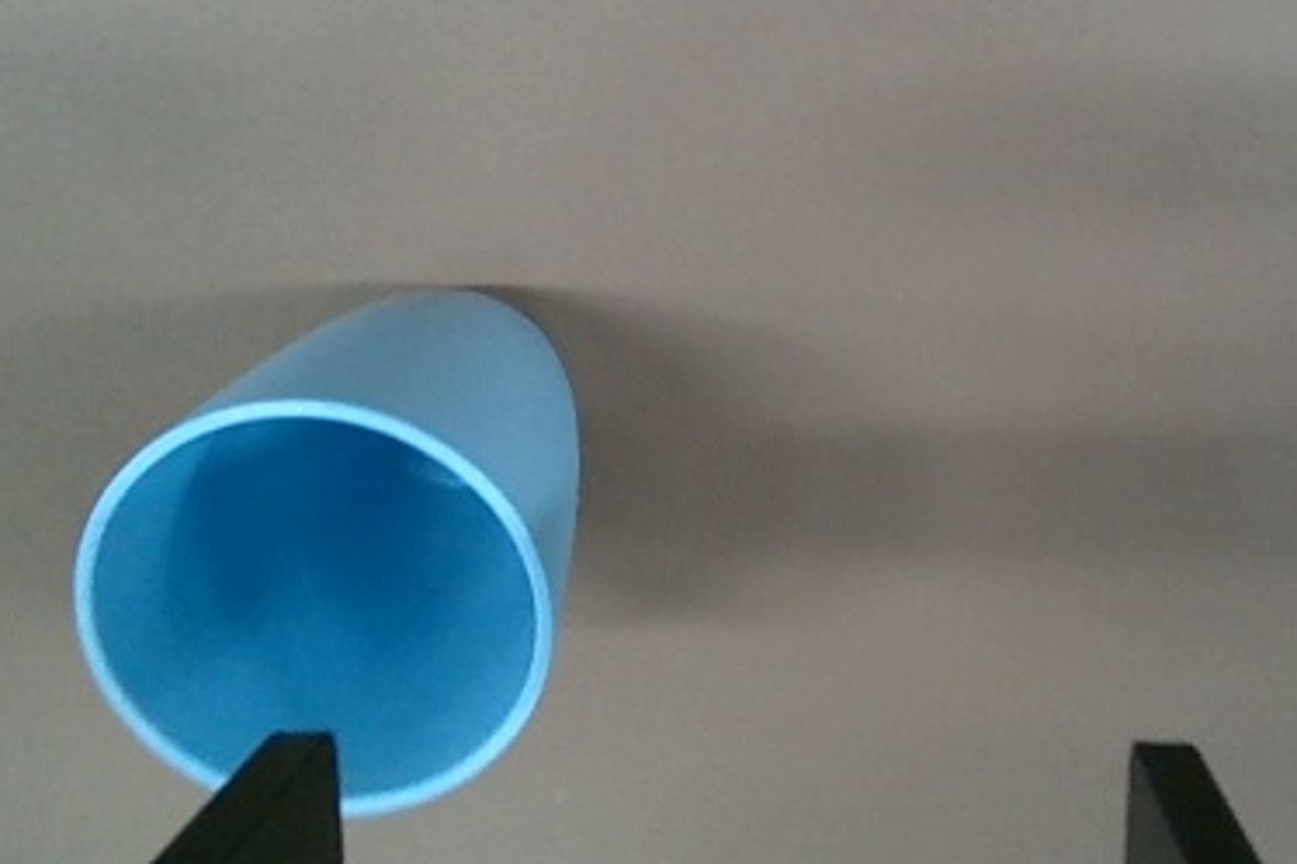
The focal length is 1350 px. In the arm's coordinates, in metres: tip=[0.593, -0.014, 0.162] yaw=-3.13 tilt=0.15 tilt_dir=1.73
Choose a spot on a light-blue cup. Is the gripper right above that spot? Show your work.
Light-blue cup: pixel (334, 553)
Going straight down, the gripper lands at: (767, 355)
Offset right in the image ≈ -0.095 m
Offset up in the image ≈ -0.034 m
Image right, in the arm's axes = (cos(yaw), sin(yaw)) = (cos(-3.13), sin(-3.13)) = (-1.000, -0.012)
Image up, in the arm's axes = (-sin(yaw), cos(yaw)) = (0.012, -1.000)
Move = offset right × image right + offset up × image up = -0.095 × (-1.000, -0.012) + (-0.034) × (0.012, -1.000) = (0.095, 0.035) m
Target = tip + move = (0.593, -0.014) + (0.095, 0.035) = (0.688, 0.021) m
Distance to move = √(0.095² + 0.035²) = 0.101 m
Lined up (within 0.02 m)? 0.101 ≥ 0.02, so no
